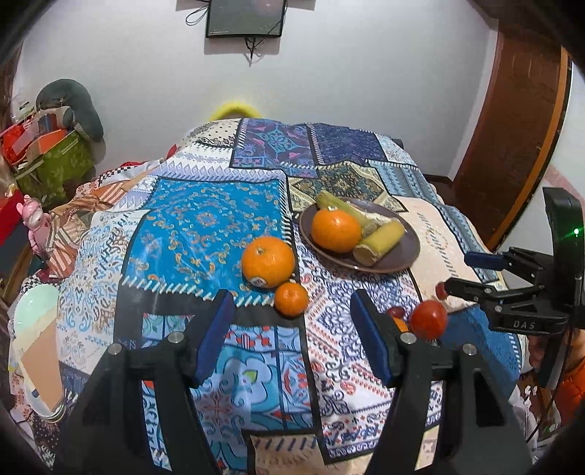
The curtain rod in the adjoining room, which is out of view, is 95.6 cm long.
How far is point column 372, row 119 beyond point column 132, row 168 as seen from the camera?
Point column 372, row 119 sits 732 mm further back.
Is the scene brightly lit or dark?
The scene is brightly lit.
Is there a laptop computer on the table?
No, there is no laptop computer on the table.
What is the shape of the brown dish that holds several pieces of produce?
Round
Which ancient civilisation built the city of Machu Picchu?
The Inca civilisation
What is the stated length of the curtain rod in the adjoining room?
The curtain rod is stated to be 95.6 cm long.
